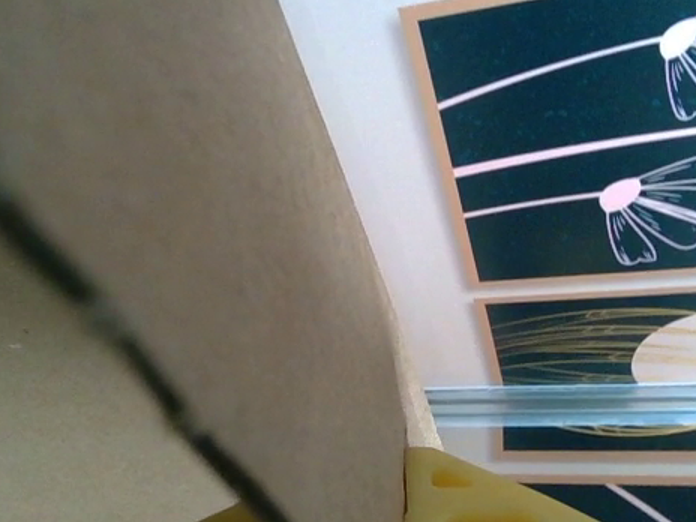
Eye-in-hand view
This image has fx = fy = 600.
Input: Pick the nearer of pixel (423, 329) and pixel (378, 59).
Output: Pixel (378, 59)
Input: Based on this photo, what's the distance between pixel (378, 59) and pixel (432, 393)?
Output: 55.1cm
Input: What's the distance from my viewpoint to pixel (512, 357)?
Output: 74.1cm
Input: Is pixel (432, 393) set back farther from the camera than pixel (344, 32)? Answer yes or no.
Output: Yes
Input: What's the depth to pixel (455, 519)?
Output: 7.1cm
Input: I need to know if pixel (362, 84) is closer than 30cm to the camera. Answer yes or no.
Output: No
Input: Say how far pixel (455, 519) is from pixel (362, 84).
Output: 39.7cm
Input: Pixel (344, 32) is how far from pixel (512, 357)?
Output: 48.5cm
